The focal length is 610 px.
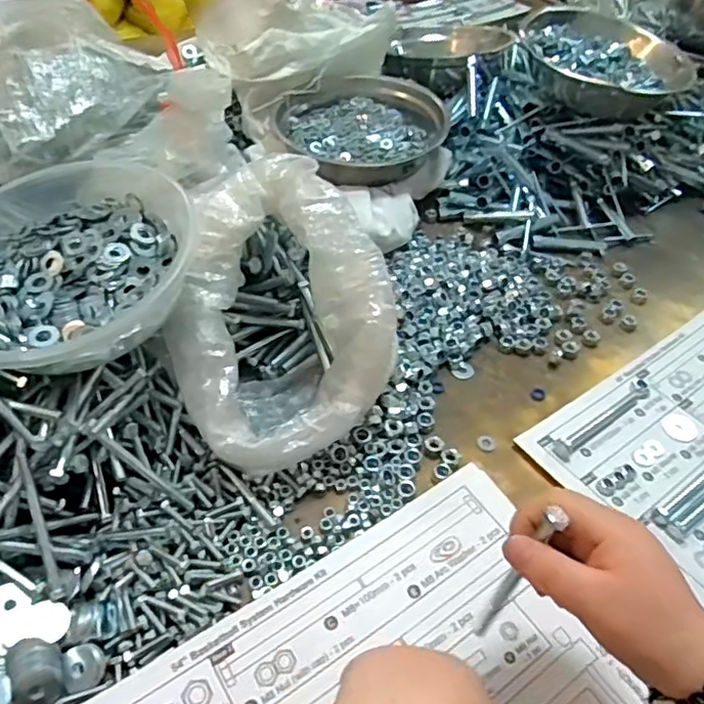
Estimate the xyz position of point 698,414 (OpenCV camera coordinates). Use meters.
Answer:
(0.320, 0.058, 0.567)

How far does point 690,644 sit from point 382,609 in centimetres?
19.1

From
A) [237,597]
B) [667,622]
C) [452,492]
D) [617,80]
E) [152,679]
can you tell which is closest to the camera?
[667,622]

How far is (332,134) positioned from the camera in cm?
79.2

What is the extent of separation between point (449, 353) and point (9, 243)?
39.1 cm

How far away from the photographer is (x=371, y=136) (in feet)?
2.587

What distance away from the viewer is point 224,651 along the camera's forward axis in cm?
38.9

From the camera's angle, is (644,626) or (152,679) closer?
(644,626)

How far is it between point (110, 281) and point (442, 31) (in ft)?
2.469

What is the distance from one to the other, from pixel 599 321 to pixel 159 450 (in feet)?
1.520

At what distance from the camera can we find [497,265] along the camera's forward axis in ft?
2.233

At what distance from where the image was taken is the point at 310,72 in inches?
31.40

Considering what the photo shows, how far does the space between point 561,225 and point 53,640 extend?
69.7 centimetres

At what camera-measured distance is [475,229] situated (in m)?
0.764

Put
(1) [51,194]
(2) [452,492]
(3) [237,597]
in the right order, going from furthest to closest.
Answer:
(1) [51,194] > (2) [452,492] > (3) [237,597]

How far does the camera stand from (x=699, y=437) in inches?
21.47

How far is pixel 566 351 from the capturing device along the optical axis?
61.3 centimetres

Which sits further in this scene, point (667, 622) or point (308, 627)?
point (308, 627)

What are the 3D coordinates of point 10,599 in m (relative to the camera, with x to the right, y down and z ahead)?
(-0.223, 0.162, 0.401)

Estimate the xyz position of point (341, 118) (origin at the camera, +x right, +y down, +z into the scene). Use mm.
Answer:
(-14, -313, 820)

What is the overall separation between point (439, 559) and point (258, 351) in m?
0.255

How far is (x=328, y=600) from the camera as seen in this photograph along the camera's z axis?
1.361 ft

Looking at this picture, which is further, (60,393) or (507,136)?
(507,136)
